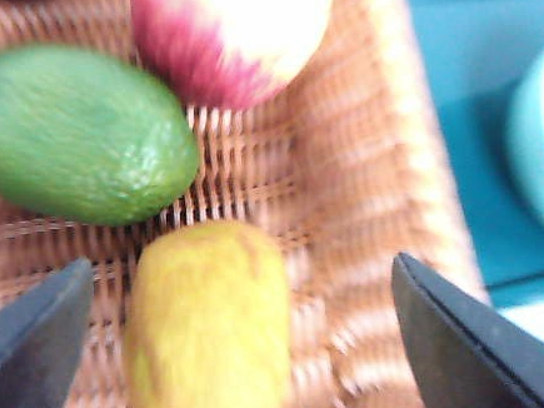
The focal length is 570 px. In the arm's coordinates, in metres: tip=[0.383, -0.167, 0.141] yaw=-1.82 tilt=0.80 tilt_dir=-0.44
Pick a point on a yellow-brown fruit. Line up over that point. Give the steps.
Yellow-brown fruit: pixel (206, 324)
Spot straight below the gripper: (214, 306)
Error right in the picture ≈ -0.002 m
Error up in the picture ≈ -0.006 m
Picture right, in the arm's axes = (cos(yaw), sin(yaw)) = (cos(-1.82), sin(-1.82)) = (-0.247, -0.969)
Picture up, in the arm's axes = (-sin(yaw), cos(yaw)) = (0.969, -0.247)
Move = error right * picture right + error up * picture up = -0.002 * (-0.247, -0.969) + (-0.006) * (0.969, -0.247) = (-0.005, 0.003) m
Target = tip + move = (0.383, -0.167) + (-0.005, 0.003) = (0.378, -0.164) m
Length of the move = sqrt((-0.005)^2 + 0.003^2) = 0.006 m
Lined up already (within 0.02 m)? 0.006 < 0.02, so yes
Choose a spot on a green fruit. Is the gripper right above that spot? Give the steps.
Green fruit: pixel (74, 137)
Spot straight below the gripper: (214, 306)
Error right in the picture ≈ -0.046 m
Error up in the picture ≈ 0.049 m
Picture right, in the arm's axes = (cos(yaw), sin(yaw)) = (cos(-1.82), sin(-1.82)) = (-0.247, -0.969)
Picture up, in the arm's axes = (-sin(yaw), cos(yaw)) = (0.969, -0.247)
Move = error right * picture right + error up * picture up = -0.046 * (-0.247, -0.969) + 0.049 * (0.969, -0.247) = (0.059, 0.032) m
Target = tip + move = (0.383, -0.167) + (0.059, 0.032) = (0.442, -0.135) m
Length of the move = sqrt(0.059^2 + 0.032^2) = 0.067 m
Lined up (within 0.02 m)? 0.067 >= 0.02, so no
